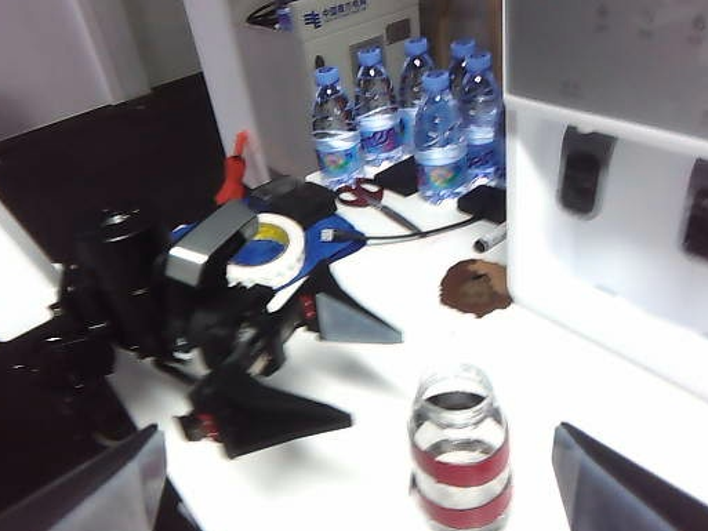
- deeper of the surface at x=278, y=4 and the surface at x=126, y=18: the surface at x=126, y=18
- the surface at x=109, y=46 camera depth: 3.74 m
- distance from camera to the surface at x=405, y=186: 0.88 m
